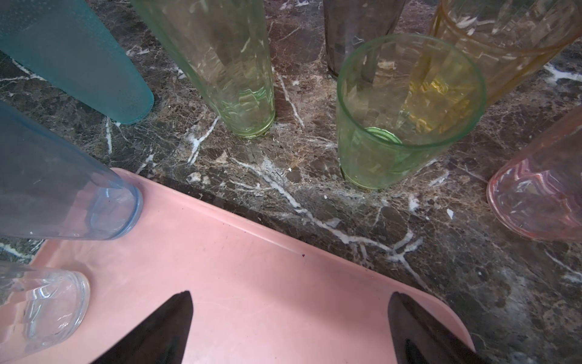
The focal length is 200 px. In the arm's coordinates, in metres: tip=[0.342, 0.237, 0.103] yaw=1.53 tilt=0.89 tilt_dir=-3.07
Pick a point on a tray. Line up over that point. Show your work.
Tray: pixel (288, 304)
Where the gripper would land: (300, 295)
Offset right in the image ≈ -0.012 m
Offset up in the image ≈ -0.006 m
Image right, in the arm's axes = (cos(yaw), sin(yaw)) = (cos(1.53), sin(1.53)) = (0.041, 0.999)
Image up, in the arm's axes = (-sin(yaw), cos(yaw)) = (-0.999, 0.041)
Move = offset right * image right + offset up * image up = -0.012 * (0.041, 0.999) + (-0.006) * (-0.999, 0.041) = (0.006, -0.012) m
New position = tip + move = (0.342, 0.237) + (0.006, -0.012) = (0.348, 0.225) m
Length of the move = sqrt(0.006^2 + (-0.012)^2) = 0.013 m
Lined up before the move (within 0.02 m)? 0.013 < 0.02, so yes
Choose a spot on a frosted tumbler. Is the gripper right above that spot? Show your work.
Frosted tumbler: pixel (55, 35)
Where the gripper would land: (300, 295)
Offset right in the image ≈ -0.189 m
Offset up in the image ≈ 0.186 m
Image right, in the arm's axes = (cos(yaw), sin(yaw)) = (cos(1.53), sin(1.53)) = (0.041, 0.999)
Image up, in the arm's axes = (-sin(yaw), cos(yaw)) = (-0.999, 0.041)
Move = offset right * image right + offset up * image up = -0.189 * (0.041, 0.999) + 0.186 * (-0.999, 0.041) = (-0.194, -0.181) m
New position = tip + move = (0.342, 0.237) + (-0.194, -0.181) = (0.148, 0.056) m
Length of the move = sqrt((-0.194)^2 + (-0.181)^2) = 0.265 m
Lined up (within 0.02 m)? 0.265 >= 0.02, so no
